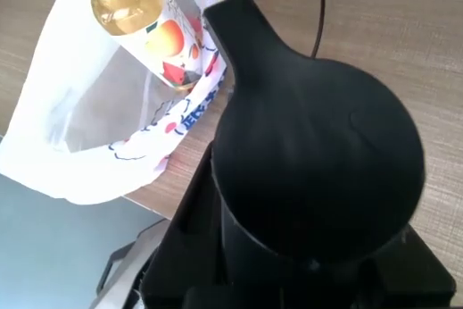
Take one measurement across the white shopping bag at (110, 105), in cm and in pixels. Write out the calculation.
Actual size ≈ 17.5 cm
Edge pixels: (28, 75), (185, 134)
Apparent size = √((185 − 28)² + (134 − 75)²) = 168 px
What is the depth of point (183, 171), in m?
0.351
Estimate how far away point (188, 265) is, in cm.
7.4
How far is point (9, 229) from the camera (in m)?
1.357
